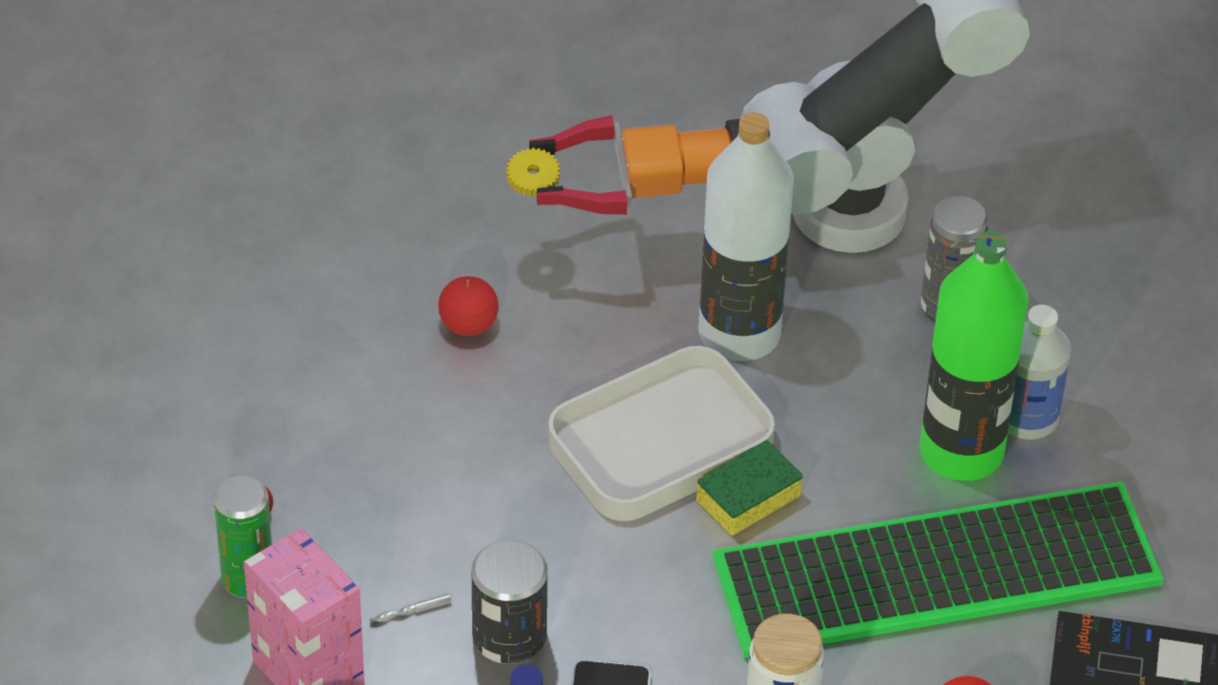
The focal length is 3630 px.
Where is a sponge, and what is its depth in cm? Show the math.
Location: (749, 487)
Edges: (708, 511), (790, 463)
Size in the image = sqrt((790 - 708)^2 + (511 - 463)^2) = 95 px
Physical size ≈ 9.9 cm
Distance = focal length * physical size / size in the image = 3630 * 9.9 / 95 = 378.3 cm
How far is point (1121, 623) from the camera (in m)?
3.598
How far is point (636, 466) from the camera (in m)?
3.730
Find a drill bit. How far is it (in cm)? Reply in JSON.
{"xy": [414, 608], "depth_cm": 359.8}
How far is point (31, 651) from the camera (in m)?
3.562
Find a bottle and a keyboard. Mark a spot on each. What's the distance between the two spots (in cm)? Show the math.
Bottle: at (973, 363), depth ≈ 359.6 cm
Keyboard: at (942, 565), depth ≈ 363.4 cm
Gap across the image ≈ 20.4 cm
Depth gap = 363.4 - 359.6 = 3.8 cm
Straight-line distance = sqrt(gap across the image^2 + depth gap^2) = sqrt(20.4^2 + 3.8^2) = 20.8 cm
